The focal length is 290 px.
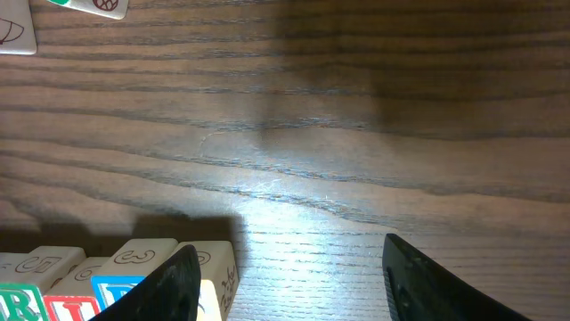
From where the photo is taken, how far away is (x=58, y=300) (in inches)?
5.51

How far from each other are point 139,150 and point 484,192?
0.17 meters

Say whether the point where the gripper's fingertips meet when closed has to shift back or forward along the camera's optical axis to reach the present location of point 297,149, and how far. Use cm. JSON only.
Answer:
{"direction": "forward", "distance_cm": 3.9}

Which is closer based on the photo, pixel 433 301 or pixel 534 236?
pixel 433 301

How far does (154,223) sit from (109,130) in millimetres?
53

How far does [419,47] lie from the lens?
116 millimetres

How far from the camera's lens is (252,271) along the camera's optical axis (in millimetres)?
158

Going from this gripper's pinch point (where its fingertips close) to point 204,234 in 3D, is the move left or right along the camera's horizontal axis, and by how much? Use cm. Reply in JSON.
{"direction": "left", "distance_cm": 4.1}

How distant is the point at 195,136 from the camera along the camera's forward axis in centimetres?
13.8

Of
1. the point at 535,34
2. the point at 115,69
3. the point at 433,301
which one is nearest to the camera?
the point at 433,301

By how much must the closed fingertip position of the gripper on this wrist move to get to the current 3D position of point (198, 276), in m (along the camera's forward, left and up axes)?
(0.001, 0.028, -0.004)

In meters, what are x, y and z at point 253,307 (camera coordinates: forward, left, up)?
(0.165, 0.017, -0.085)

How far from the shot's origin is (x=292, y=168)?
13.7 cm

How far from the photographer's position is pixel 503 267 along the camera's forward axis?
140mm

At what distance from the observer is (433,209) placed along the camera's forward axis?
0.14 m

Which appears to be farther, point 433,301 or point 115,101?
point 115,101

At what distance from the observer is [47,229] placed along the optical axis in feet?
0.54

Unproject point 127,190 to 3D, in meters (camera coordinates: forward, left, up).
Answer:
(0.152, 0.081, -0.016)

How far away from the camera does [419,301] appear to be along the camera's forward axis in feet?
0.24

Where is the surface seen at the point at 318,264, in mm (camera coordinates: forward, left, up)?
(152, -19, -55)

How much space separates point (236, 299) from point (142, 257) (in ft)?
0.19

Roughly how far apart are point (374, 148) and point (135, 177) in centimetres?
11.9

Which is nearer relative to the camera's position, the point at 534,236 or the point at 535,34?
the point at 535,34

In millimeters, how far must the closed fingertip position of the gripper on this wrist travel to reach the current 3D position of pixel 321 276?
68

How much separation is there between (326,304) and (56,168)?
0.536 ft

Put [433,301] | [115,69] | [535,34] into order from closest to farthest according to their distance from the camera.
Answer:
[433,301], [535,34], [115,69]
